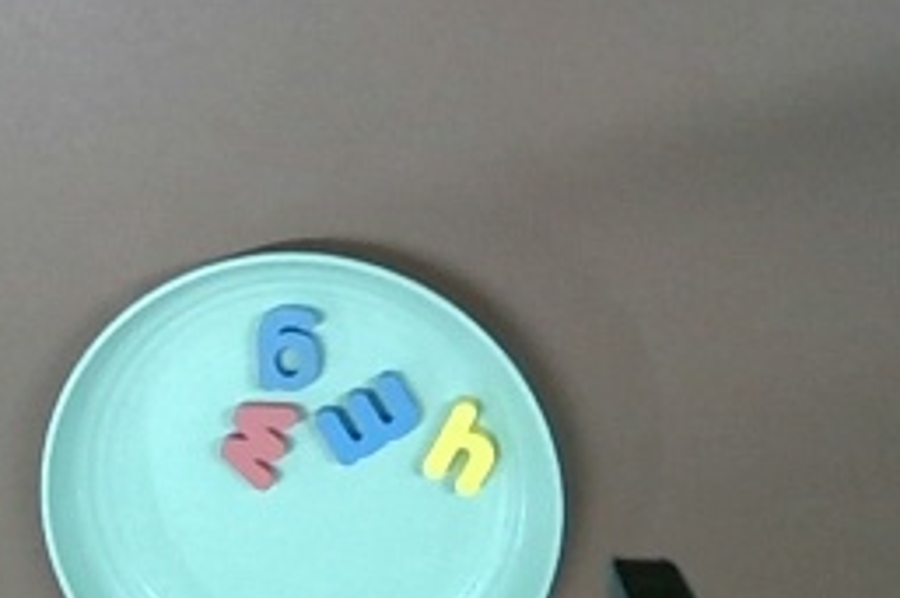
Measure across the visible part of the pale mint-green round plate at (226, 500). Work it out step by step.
True span ~ 20.0 cm
Edges: (43, 500), (562, 500)
Span in pixels = 562 - 43 = 519 px
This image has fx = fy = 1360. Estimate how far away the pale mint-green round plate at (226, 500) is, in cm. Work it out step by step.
Distance from the camera = focal length * true span / span in pixels = 1360 * 20.0 / 519 = 52.4 cm
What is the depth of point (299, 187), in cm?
52.9
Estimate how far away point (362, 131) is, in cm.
52.4
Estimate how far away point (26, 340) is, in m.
0.547
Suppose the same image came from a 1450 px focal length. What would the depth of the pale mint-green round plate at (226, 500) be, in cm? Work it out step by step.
Distance from the camera = focal length * true span / span in pixels = 1450 * 20.0 / 519 = 55.9 cm
